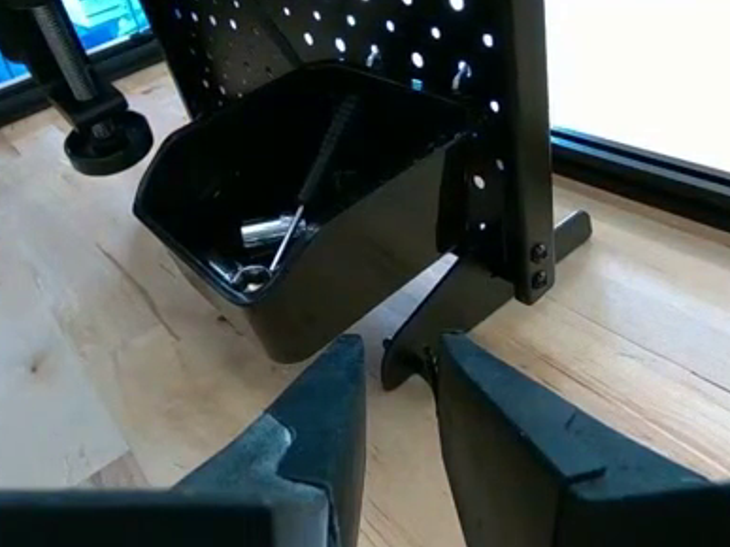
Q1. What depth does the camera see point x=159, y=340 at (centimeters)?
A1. 30.6

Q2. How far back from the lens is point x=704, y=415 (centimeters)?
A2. 22.4

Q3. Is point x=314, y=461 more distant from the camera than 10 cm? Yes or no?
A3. No

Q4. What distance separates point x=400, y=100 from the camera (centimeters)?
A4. 24.0

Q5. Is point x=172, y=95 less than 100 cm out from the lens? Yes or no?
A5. Yes

